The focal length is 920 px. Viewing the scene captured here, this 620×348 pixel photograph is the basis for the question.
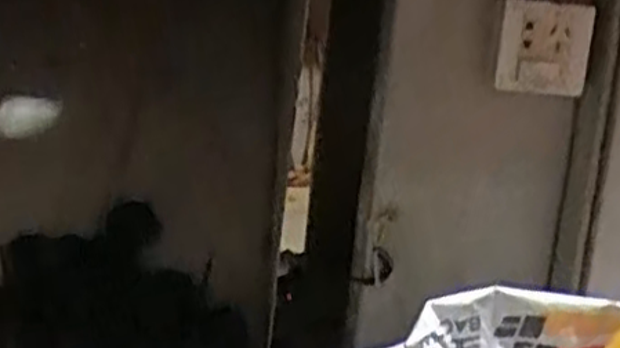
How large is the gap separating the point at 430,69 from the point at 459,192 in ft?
0.54

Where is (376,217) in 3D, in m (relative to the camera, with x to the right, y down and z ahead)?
(0.068, 0.045, 0.953)

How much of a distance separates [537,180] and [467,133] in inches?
5.70

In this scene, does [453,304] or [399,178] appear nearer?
[453,304]

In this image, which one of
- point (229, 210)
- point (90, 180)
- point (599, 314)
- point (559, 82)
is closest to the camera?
point (599, 314)

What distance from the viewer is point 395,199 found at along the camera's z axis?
0.97 metres

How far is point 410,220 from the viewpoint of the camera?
1003 millimetres

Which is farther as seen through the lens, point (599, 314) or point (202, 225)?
point (202, 225)

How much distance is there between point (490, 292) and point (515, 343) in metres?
0.05

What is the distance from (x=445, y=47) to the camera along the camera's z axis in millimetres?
964

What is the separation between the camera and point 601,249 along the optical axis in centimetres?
90.9

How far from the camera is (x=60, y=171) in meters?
1.02

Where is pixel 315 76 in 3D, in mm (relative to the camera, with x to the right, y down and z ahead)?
(6, -107, 1009)

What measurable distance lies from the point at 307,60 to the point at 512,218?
0.33 metres

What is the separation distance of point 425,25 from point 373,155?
0.479 feet

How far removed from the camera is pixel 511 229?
1117 millimetres

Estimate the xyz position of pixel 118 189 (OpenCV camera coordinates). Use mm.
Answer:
(-224, 18, 1077)

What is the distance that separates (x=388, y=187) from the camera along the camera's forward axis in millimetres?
960

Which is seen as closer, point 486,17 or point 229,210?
point 486,17

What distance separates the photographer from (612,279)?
3.016 feet

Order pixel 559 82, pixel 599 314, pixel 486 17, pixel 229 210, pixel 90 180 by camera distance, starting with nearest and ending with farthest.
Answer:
pixel 599 314
pixel 559 82
pixel 486 17
pixel 90 180
pixel 229 210

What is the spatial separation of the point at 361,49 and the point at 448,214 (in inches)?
8.72

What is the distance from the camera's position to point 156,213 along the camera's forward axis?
1.11 meters
